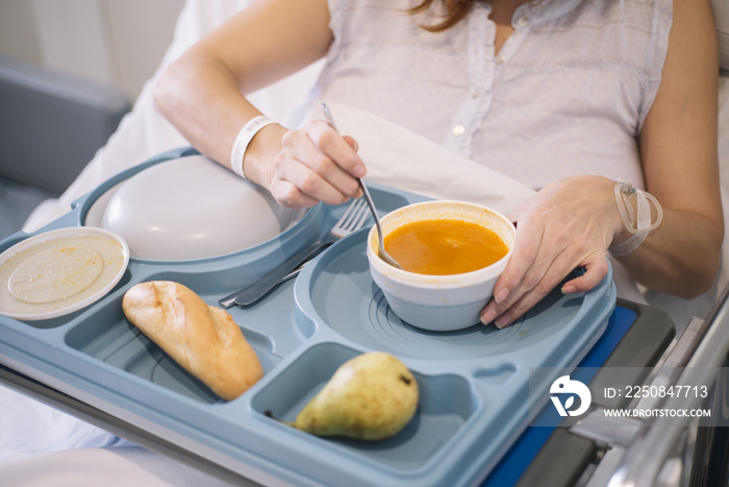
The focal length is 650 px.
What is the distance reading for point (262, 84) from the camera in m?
1.37

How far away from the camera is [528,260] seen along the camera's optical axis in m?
0.76

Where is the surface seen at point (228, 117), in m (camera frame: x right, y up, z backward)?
(-0.23, 0.21, -1.09)

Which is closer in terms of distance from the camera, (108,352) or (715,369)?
(715,369)

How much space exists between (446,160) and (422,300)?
43cm

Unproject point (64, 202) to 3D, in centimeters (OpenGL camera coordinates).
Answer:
(-66, 9, -143)

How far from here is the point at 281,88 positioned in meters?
1.74

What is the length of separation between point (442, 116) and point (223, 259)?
0.52 meters

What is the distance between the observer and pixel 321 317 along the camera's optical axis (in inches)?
31.9

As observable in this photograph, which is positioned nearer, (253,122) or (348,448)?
(348,448)

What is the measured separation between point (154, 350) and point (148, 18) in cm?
224

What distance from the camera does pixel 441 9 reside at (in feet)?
4.12

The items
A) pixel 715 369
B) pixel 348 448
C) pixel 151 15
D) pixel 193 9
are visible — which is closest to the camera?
pixel 715 369

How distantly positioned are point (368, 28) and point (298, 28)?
0.14 metres

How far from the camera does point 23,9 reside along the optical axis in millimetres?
2557

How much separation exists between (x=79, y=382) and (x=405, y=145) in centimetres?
65

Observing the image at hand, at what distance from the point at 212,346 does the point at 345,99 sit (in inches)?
26.3

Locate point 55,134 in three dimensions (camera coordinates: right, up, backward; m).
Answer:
(-0.85, 0.30, -1.80)

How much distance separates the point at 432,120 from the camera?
3.97ft

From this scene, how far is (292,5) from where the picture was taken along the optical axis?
1.28 m

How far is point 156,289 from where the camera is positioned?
80 cm

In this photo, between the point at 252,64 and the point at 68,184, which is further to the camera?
the point at 68,184

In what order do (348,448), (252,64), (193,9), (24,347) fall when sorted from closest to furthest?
(348,448) < (24,347) < (252,64) < (193,9)
